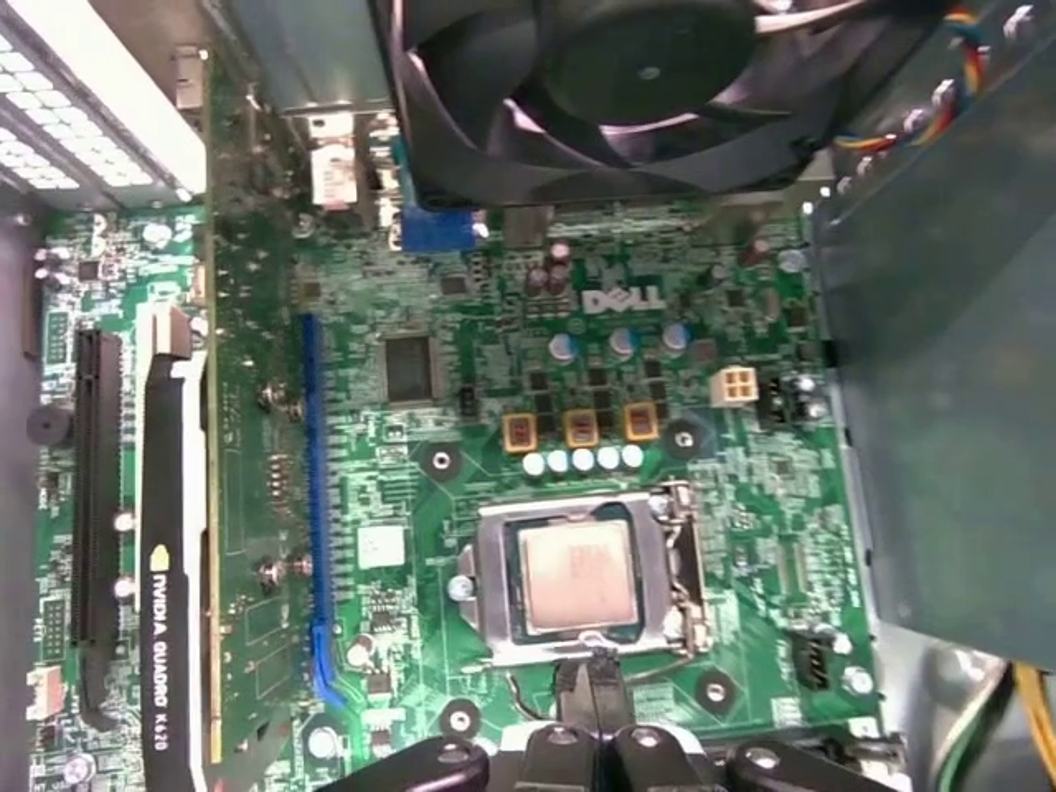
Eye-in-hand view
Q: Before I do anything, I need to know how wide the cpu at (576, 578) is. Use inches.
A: 1.3 in
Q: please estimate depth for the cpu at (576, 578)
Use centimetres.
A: 19.0 cm
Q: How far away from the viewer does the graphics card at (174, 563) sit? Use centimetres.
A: 12.1 cm
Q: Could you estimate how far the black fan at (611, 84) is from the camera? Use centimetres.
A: 11.5 cm
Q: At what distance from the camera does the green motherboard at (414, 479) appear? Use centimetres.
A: 19.7 cm
